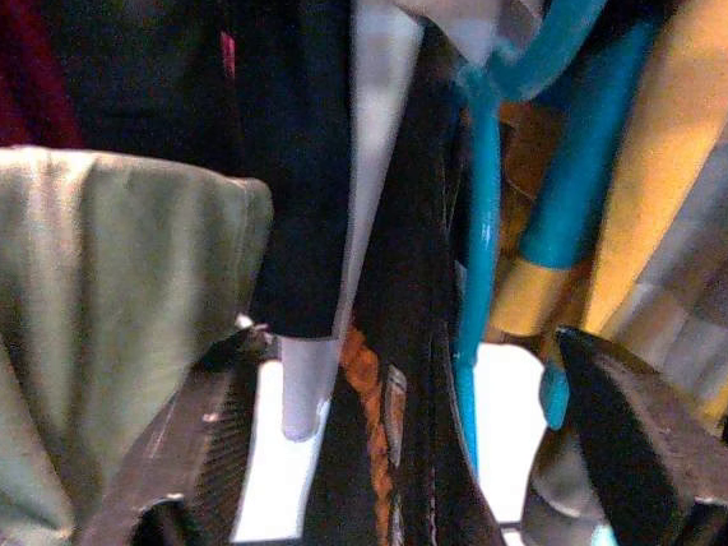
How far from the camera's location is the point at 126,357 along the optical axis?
0.17 meters

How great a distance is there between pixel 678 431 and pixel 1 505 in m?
0.17

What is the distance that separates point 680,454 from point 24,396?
163 millimetres

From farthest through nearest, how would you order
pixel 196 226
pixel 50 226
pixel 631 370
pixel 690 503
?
1. pixel 196 226
2. pixel 50 226
3. pixel 631 370
4. pixel 690 503

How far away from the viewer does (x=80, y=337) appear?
0.16 meters

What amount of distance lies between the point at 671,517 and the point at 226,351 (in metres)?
0.08

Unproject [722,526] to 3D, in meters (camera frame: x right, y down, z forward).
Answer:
(0.048, 0.034, 0.068)

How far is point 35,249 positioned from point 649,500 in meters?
0.15

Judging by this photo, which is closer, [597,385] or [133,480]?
[133,480]

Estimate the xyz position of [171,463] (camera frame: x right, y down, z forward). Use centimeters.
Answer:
(-2.8, 2.8, 7.5)

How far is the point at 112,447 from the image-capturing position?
7.23 inches

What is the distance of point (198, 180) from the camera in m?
0.18

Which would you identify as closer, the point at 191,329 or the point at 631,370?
the point at 631,370

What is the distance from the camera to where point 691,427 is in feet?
0.26

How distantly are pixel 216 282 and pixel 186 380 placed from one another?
11.8 cm

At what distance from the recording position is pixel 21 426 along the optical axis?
145mm

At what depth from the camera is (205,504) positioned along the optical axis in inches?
2.85

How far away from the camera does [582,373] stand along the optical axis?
0.336 feet

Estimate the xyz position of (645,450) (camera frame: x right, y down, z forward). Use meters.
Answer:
(0.044, 0.028, 0.079)

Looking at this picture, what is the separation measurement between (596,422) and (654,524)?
0.02 m

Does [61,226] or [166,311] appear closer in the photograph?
[61,226]

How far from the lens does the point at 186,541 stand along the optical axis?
0.07 metres

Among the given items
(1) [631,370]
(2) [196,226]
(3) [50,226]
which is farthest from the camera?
(2) [196,226]
